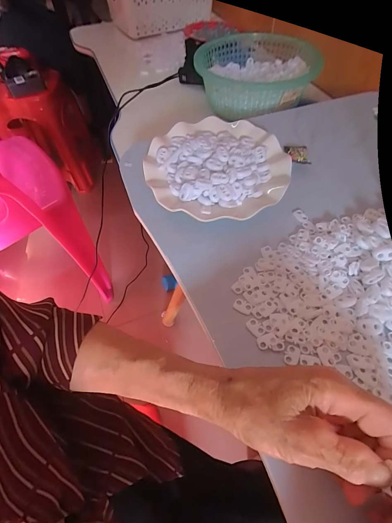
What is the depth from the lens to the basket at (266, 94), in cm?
54.4
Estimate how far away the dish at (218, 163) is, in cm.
36.2
